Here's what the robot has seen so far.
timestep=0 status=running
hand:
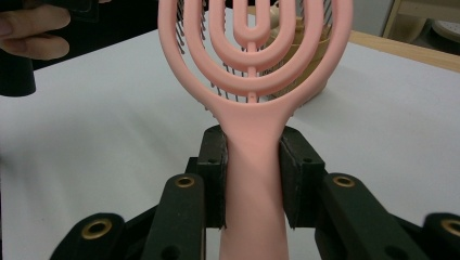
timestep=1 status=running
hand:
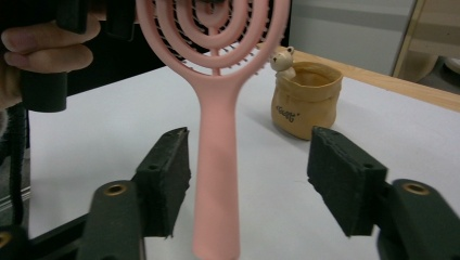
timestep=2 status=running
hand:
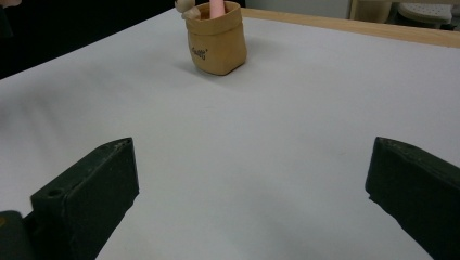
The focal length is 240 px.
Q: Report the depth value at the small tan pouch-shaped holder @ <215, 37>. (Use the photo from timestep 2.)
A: I'd estimate 0.292 m.
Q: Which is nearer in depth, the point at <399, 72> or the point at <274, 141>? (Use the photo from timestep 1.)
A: Looks like the point at <274, 141>.
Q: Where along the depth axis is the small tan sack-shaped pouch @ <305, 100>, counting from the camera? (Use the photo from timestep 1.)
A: Somewhere near 0.267 m.
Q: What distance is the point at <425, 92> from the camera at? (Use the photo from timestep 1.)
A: Depth: 0.395 m.
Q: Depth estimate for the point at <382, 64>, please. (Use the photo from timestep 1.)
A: The point at <382, 64> sits about 1.301 m away.
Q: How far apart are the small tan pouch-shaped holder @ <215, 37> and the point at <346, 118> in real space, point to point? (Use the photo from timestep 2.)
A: About 0.179 m.
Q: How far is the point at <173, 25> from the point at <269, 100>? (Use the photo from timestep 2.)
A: I'd say 0.381 m.
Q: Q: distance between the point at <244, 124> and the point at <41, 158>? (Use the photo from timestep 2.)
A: Best guess: 0.232 m.
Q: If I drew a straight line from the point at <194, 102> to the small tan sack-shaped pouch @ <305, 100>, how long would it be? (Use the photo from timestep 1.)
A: Around 0.208 m.
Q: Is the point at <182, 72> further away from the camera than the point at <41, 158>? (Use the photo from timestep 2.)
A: yes
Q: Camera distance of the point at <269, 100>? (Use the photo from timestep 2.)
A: It's about 0.267 m away.
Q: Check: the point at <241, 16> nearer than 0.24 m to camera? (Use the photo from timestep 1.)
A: yes
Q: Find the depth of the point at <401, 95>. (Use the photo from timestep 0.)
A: About 0.279 m from the camera.
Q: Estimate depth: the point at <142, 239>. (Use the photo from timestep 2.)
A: About 0.172 m from the camera.
